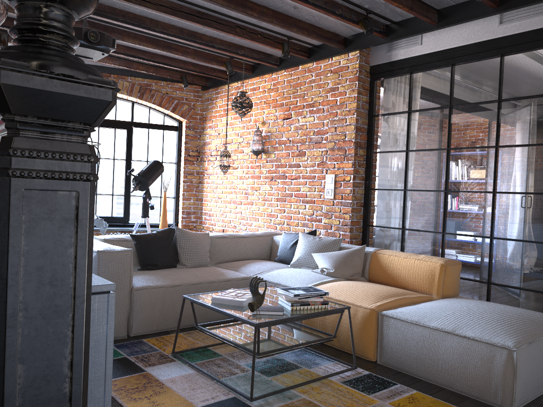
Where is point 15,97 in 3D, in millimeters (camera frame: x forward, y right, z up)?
(723, -394, 168)

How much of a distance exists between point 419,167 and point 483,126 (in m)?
0.67

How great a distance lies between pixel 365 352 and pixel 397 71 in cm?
277

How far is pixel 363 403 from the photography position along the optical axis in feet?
8.13

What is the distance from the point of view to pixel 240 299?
2.87 meters

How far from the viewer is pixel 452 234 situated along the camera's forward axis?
13.5ft

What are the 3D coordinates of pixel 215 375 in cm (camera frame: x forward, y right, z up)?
(276, -33, -99)

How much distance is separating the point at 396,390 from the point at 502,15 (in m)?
3.06

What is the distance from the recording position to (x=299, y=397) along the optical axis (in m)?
2.51

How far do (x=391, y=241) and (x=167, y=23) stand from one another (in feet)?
10.1

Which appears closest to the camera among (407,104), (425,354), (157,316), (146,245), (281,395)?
(281,395)

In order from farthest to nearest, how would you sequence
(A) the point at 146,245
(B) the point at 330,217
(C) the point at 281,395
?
1. (B) the point at 330,217
2. (A) the point at 146,245
3. (C) the point at 281,395

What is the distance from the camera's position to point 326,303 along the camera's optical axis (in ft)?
9.37

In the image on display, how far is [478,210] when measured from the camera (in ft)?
13.0

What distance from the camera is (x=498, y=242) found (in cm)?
382

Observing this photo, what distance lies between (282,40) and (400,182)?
6.29ft

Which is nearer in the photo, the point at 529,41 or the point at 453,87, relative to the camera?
the point at 529,41

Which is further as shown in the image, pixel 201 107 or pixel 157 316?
pixel 201 107

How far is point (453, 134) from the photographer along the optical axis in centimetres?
414

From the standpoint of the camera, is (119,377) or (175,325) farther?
(175,325)

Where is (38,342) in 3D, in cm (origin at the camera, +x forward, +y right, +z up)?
(78, -39, -23)

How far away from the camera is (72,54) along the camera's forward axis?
0.85 m

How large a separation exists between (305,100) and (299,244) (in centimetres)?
174
